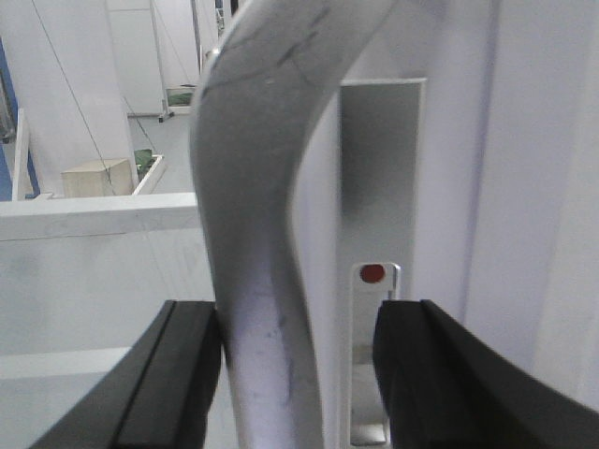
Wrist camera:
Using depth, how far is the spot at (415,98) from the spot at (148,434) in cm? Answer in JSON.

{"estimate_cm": 13.7}

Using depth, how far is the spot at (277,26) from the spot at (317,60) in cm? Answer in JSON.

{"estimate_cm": 0.8}

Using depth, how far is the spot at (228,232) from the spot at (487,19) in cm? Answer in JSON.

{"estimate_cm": 15.0}

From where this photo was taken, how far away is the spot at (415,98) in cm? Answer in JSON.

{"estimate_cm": 16.6}

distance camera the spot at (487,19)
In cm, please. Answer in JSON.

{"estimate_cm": 18.0}

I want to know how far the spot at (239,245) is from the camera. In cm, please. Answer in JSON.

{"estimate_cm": 8.6}

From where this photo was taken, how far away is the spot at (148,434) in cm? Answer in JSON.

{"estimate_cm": 6.7}

